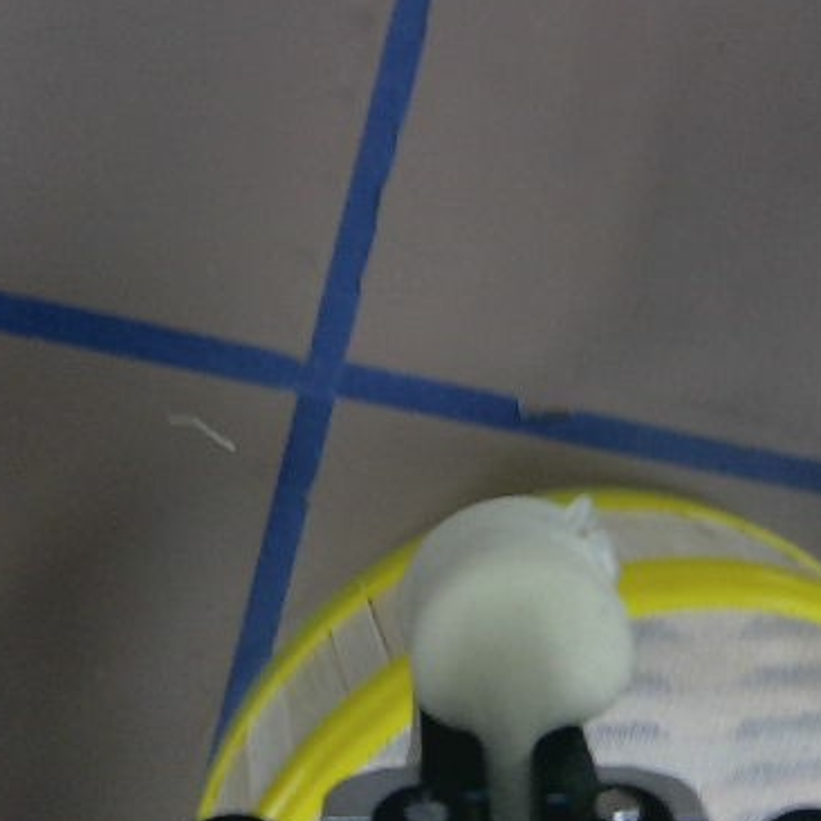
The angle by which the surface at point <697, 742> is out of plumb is 88 degrees.
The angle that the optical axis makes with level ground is 74 degrees.
